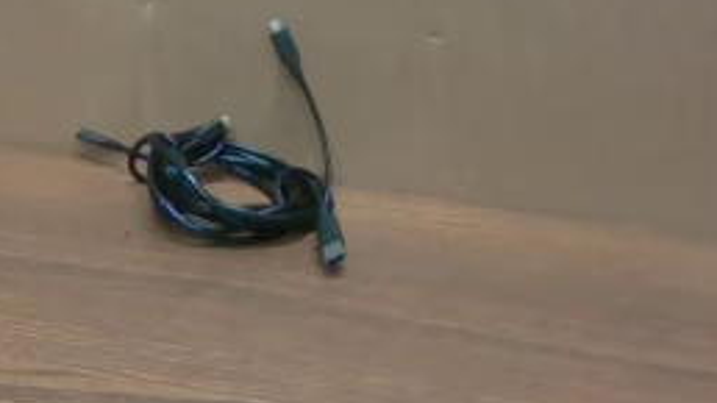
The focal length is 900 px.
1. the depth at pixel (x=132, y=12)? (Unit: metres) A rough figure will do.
0.59 m or so.
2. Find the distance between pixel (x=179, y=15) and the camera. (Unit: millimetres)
Around 592 mm.
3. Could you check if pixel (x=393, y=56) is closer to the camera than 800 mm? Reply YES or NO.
YES
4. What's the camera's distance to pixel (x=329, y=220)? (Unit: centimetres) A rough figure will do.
Approximately 54 cm.
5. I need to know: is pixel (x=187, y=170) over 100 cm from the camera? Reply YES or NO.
NO
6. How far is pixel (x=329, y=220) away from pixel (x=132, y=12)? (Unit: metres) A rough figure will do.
I get 0.20 m.
